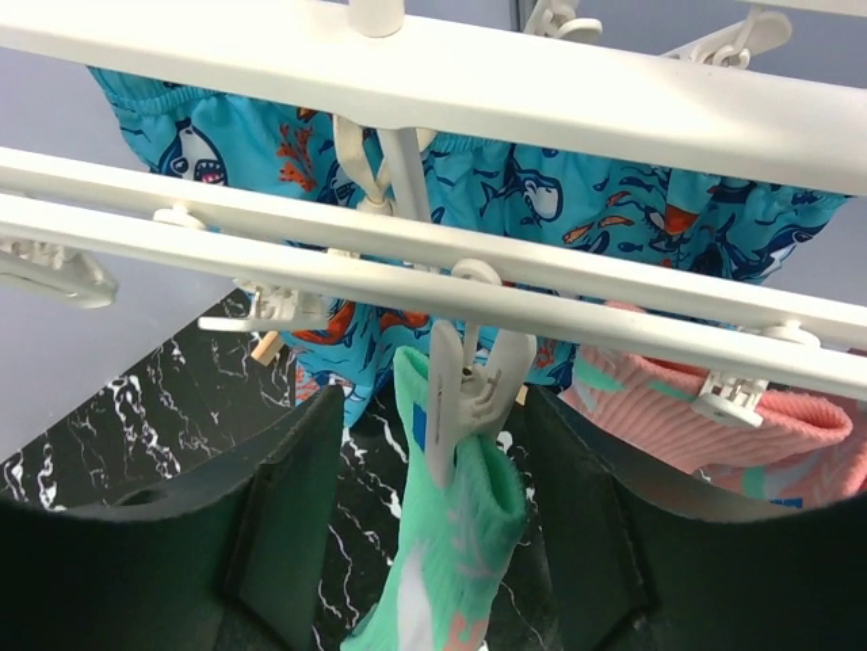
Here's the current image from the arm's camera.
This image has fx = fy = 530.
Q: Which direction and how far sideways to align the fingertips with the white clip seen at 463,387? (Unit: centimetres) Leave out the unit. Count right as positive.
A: +0.8
